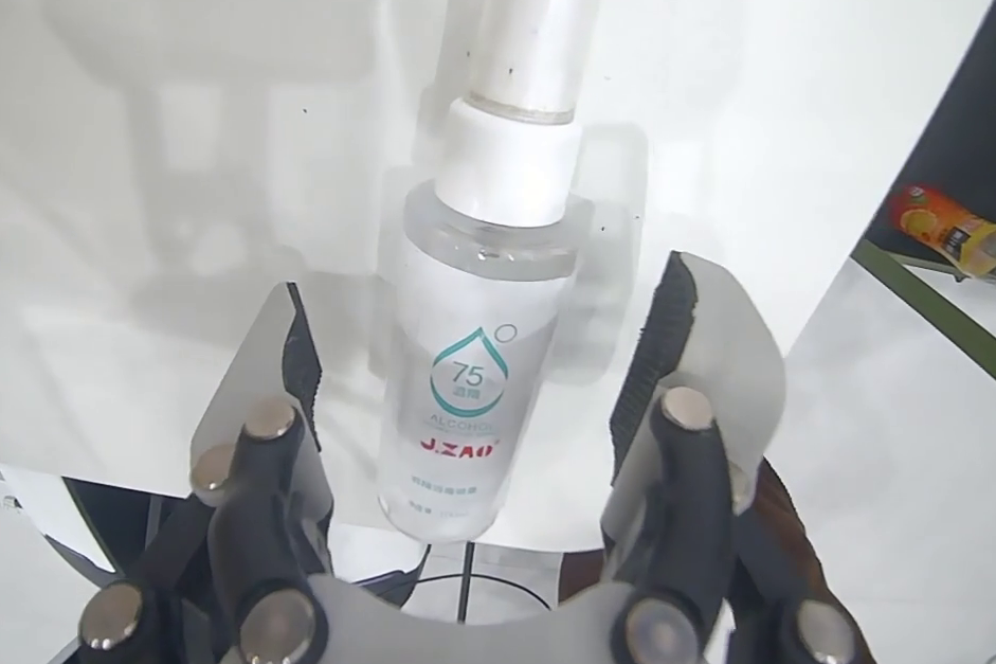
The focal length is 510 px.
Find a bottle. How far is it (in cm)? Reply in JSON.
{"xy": [488, 250], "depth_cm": 9.8}
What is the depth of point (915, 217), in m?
0.614
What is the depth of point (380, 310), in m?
0.144
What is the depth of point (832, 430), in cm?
101.5
